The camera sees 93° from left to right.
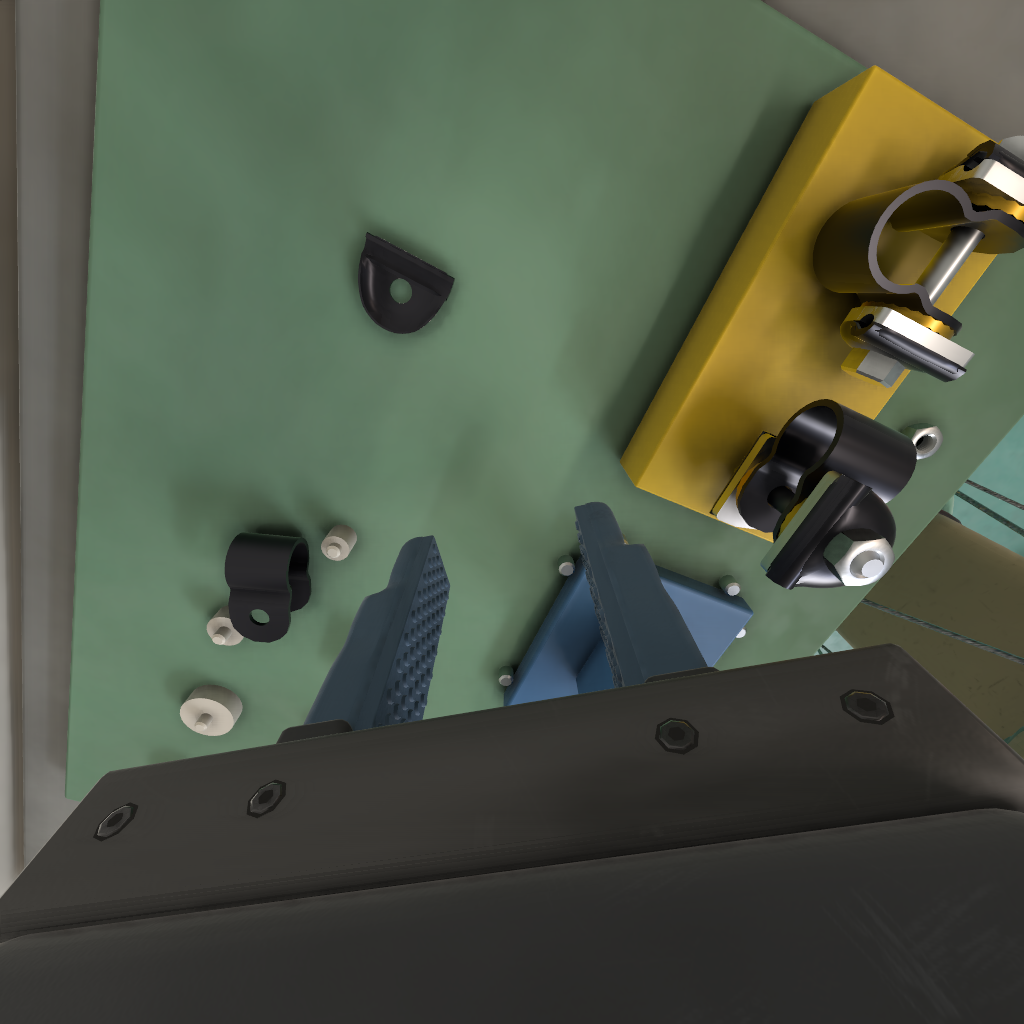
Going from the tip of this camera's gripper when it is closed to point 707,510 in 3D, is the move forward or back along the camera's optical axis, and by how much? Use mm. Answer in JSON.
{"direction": "forward", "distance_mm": 42}

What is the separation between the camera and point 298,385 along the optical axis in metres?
0.202

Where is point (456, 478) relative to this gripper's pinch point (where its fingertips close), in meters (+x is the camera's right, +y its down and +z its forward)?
(-0.025, -0.027, 0.067)

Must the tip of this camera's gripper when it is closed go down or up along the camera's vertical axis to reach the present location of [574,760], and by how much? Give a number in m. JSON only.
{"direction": "down", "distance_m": 0.017}

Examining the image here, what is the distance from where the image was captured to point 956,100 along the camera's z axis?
175 millimetres

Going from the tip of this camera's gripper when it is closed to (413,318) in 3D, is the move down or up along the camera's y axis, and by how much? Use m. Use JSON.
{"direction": "up", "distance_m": 0.087}

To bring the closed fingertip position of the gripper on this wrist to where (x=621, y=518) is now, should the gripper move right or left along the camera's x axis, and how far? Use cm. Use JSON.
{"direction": "right", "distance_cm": 5.3}

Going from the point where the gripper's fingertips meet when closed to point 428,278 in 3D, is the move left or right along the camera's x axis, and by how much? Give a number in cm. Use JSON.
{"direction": "left", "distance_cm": 3.1}

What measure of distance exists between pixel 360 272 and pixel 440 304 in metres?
0.031

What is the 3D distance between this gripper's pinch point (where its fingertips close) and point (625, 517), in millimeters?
94

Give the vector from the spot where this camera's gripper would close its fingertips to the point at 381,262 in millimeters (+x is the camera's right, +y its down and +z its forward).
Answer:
(-48, -105, 27)

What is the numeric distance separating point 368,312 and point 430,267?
29 mm

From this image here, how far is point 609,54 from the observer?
0.157 metres

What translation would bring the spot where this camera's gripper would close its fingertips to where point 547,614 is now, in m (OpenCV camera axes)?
(0.019, 0.043, 0.100)

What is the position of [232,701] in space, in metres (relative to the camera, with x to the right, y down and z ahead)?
(-0.158, 0.107, 0.271)

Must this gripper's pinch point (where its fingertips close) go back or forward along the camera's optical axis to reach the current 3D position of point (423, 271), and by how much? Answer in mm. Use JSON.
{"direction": "forward", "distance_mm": 29}

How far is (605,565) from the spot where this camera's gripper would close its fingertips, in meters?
0.045

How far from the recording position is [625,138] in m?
0.167

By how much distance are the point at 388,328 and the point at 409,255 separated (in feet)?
0.090

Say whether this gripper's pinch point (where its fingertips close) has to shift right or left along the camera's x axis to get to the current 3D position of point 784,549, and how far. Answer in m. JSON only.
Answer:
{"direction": "right", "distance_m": 0.079}
